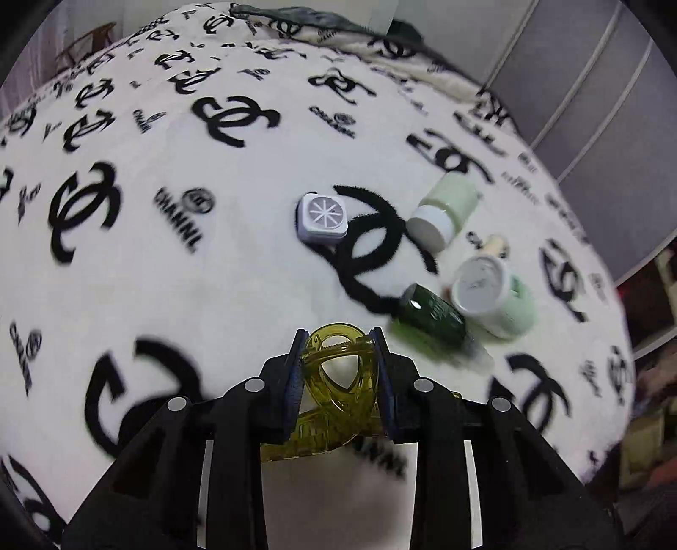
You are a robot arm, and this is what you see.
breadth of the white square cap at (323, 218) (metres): 0.03
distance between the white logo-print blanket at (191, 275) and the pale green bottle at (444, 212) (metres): 0.18
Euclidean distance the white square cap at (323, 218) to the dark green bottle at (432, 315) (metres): 0.09
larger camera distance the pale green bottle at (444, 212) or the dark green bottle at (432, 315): pale green bottle
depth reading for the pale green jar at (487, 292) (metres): 0.15
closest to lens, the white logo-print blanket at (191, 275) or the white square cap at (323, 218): white logo-print blanket
